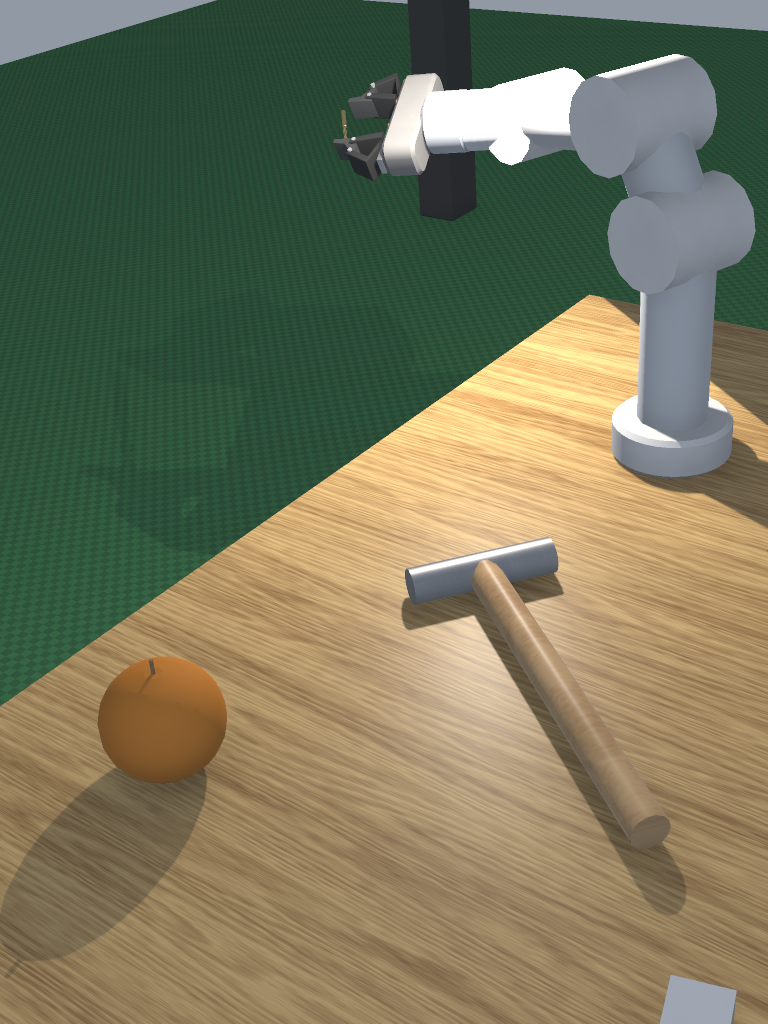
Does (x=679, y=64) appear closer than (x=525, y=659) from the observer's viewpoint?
No

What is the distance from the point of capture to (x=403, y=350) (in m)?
2.821

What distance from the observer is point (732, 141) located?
3877mm

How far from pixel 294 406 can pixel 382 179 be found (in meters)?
1.399

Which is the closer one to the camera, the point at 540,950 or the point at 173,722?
the point at 540,950

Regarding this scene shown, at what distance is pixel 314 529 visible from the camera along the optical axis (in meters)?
1.072

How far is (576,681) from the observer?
0.858 metres

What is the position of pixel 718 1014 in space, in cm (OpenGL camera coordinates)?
(15.6, -23.5, -62.5)

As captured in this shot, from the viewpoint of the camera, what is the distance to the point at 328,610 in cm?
97.6

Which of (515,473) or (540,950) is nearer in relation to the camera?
(540,950)

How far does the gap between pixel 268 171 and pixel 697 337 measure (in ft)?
10.114

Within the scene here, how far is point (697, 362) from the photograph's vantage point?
1.066 metres

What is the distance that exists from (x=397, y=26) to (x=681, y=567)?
16.272ft

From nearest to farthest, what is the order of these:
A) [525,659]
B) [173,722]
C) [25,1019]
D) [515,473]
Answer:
[25,1019] < [173,722] < [525,659] < [515,473]

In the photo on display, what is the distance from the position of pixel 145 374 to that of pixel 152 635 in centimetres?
191.4

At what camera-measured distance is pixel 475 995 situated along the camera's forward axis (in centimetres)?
68.2

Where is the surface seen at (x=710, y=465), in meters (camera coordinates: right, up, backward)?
(0.267, 0.038, -1.095)

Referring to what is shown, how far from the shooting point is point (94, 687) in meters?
0.919

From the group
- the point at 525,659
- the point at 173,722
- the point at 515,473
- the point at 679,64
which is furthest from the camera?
the point at 515,473

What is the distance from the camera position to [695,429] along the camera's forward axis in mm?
1095

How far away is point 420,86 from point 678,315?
457 millimetres

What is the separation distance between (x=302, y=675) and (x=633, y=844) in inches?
10.45

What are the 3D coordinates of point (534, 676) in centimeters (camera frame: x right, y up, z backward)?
(9.8, -10.7, -86.7)
